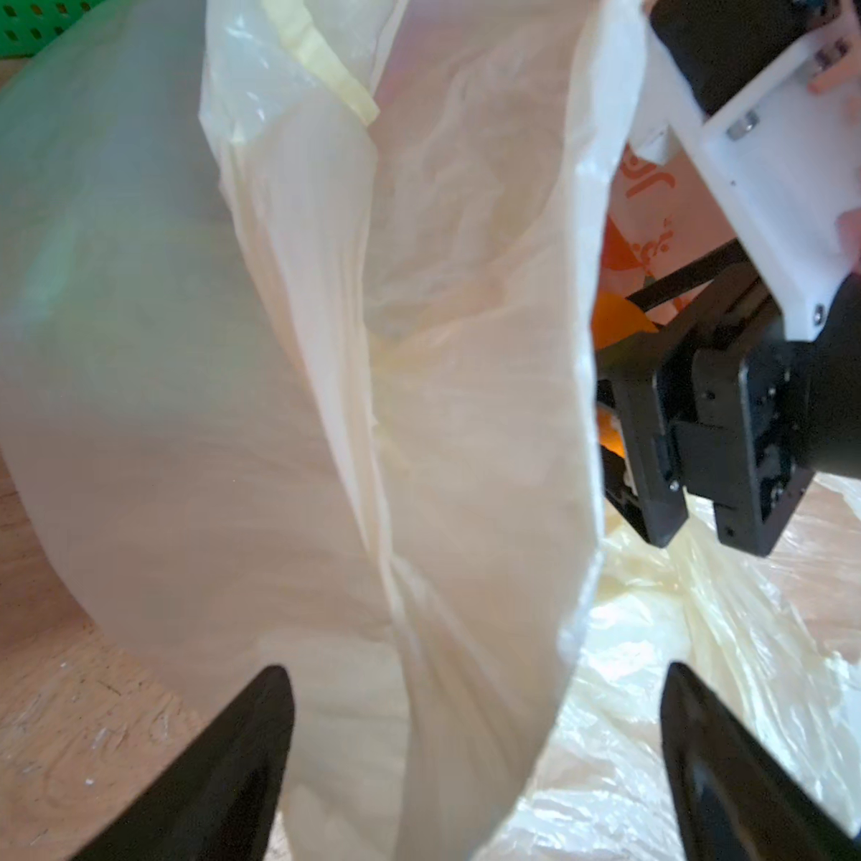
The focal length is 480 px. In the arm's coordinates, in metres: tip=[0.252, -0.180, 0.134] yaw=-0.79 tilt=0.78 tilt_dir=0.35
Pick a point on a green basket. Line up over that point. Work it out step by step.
Green basket: at (5, 31)
Where the gripper would land: (360, 608)
Gap right in the image ≈ -0.137 m
Gap up in the image ≈ 0.189 m
Image right, in the arm's axes = (cos(yaw), sin(yaw)) = (cos(-0.79), sin(-0.79)) = (0.704, -0.710)
Image up, in the arm's axes = (-sin(yaw), cos(yaw)) = (0.710, 0.704)
Move = gap right × image right + gap up × image up = -0.137 × (0.704, -0.710) + 0.189 × (0.710, 0.704) = (0.038, 0.230) m
Goal = tip + move = (0.252, -0.180) + (0.038, 0.230) = (0.290, 0.050) m
Distance to move = √(0.038² + 0.230²) = 0.233 m
Lined up before the move (within 0.02 m)? 0.233 ≥ 0.02, so no
